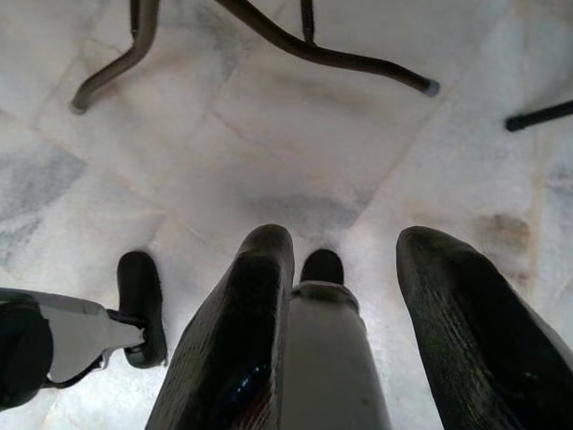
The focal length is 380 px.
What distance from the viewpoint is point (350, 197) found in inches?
24.81

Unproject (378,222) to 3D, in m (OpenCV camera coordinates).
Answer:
(0.153, 0.013, 0.625)

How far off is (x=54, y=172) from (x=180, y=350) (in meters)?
0.748

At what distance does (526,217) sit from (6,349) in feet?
2.304

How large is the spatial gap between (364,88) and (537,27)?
30.6 centimetres

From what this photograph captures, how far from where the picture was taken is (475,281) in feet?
0.217

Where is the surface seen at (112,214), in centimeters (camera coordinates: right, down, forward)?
(-31.2, -0.1, 67.1)

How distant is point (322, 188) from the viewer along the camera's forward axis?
635mm

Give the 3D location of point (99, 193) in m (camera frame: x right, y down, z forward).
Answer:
(-0.338, -0.039, 0.676)

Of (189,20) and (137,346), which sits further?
(189,20)

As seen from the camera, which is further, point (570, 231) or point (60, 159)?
point (60, 159)

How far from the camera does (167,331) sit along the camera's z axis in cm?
65.3

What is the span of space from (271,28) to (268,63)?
20.4cm

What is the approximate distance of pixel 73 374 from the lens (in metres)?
0.397

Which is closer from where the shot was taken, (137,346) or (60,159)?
(137,346)

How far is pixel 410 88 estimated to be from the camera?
62.4 centimetres

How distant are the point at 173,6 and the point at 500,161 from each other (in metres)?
0.630

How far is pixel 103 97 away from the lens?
0.681m

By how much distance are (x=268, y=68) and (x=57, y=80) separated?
397 mm

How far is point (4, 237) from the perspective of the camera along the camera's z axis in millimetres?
695

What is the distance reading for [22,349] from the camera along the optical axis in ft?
1.055
